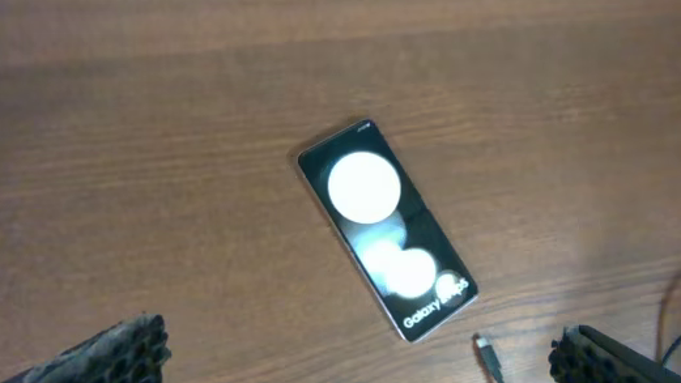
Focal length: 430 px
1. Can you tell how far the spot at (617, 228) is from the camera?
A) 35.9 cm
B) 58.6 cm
A
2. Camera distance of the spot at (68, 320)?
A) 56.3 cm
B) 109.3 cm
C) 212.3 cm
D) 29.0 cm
D
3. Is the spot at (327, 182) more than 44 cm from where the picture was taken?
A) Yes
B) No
B
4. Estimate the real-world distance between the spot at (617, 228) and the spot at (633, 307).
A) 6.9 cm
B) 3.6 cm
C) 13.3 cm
A
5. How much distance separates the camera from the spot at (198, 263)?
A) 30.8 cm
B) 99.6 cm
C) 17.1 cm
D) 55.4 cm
A
